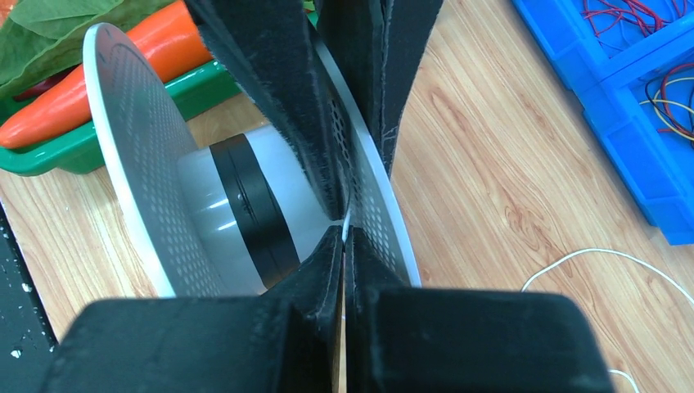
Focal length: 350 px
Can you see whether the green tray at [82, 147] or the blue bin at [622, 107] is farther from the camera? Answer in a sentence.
Between the green tray at [82, 147] and the blue bin at [622, 107], the more distant from the lens is the blue bin.

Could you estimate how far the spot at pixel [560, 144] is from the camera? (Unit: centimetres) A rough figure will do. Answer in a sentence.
The spot at pixel [560, 144] appears at a camera distance of 34 centimetres.

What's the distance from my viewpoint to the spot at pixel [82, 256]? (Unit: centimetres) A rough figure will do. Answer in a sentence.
In camera coordinates, the spot at pixel [82, 256] has a depth of 26 centimetres.

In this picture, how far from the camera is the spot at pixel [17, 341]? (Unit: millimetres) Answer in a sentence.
The distance from the camera to the spot at pixel [17, 341] is 242 millimetres.

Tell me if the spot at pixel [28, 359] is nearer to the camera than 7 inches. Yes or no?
No

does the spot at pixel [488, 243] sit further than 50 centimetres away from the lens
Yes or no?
No

